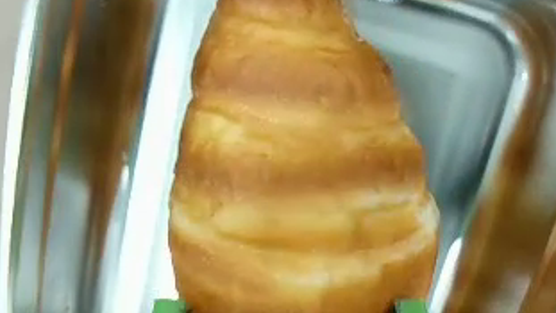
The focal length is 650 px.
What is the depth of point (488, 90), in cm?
16.7
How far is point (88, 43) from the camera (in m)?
0.15
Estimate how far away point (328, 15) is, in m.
0.13
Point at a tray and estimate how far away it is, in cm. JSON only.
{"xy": [517, 67], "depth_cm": 16.5}
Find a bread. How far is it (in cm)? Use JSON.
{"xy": [303, 206], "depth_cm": 12.9}
